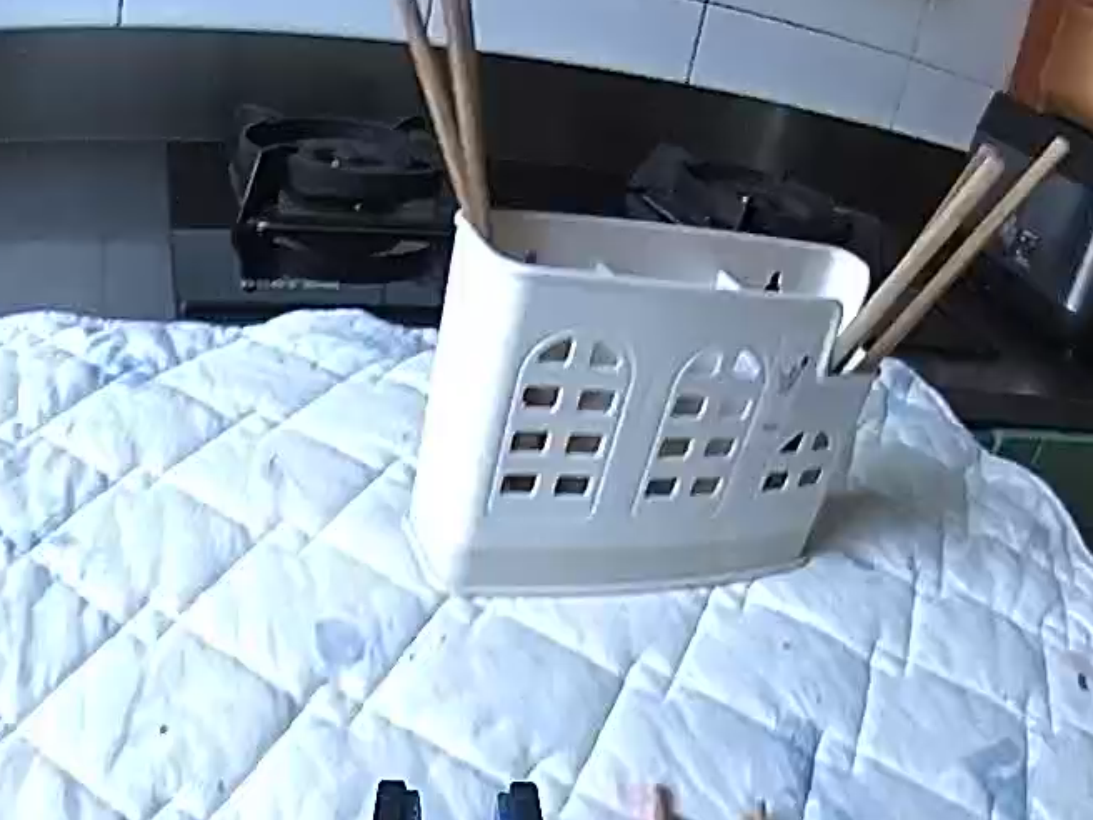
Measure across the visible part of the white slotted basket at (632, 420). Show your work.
Physical size ≈ 15.5 cm
Edges: (626, 589), (659, 226)
Apparent size = √((659 - 626)² + (589 - 226)²) = 364 px
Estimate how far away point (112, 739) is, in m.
0.326
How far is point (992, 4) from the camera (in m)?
1.122
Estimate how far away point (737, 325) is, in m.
0.371
